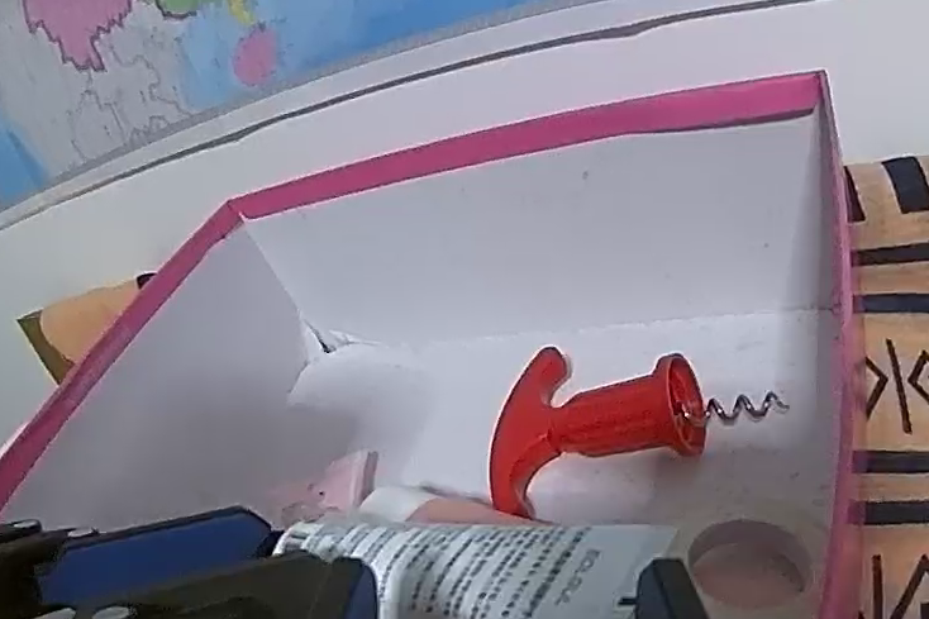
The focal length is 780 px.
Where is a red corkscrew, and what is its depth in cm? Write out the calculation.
Location: (595, 418)
Edge pixels: (489, 451), (695, 374)
Size in the image = sqrt((695 - 489)**2 + (451 - 374)**2) = 220 px
Actual size ~ 8.5 cm
Distance = focal length * actual size / size in the image = 780 * 8.5 / 220 = 30.1 cm
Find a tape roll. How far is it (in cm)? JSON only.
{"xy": [751, 582], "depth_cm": 21.0}
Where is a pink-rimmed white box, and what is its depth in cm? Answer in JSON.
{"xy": [536, 136], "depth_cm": 29.5}
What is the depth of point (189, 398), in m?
0.350
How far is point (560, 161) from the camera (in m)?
0.299
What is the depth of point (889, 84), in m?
0.268
